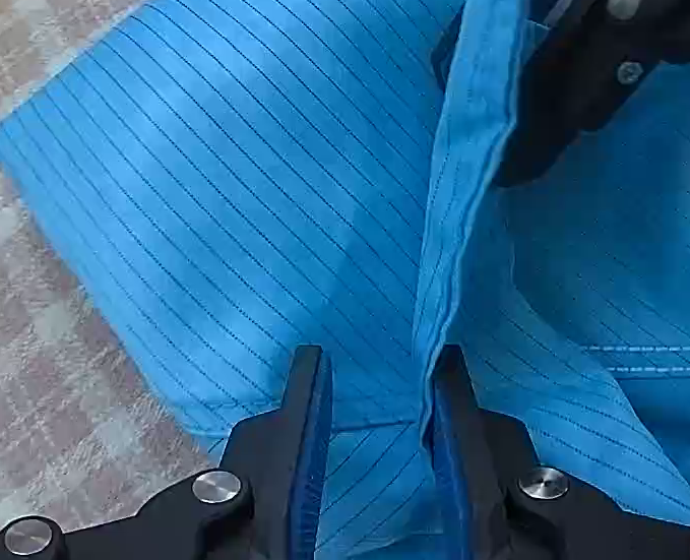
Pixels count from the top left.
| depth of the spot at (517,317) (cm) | 13.7 |
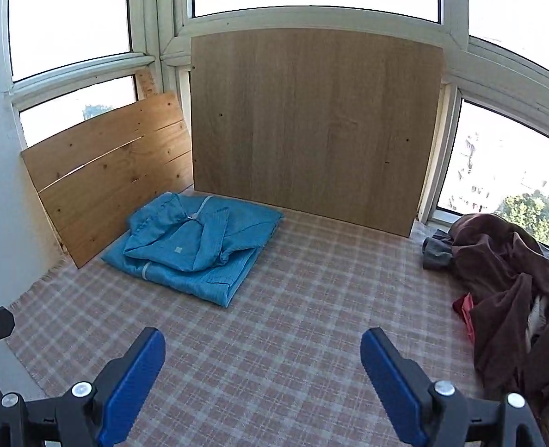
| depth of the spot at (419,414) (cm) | 5.8 |
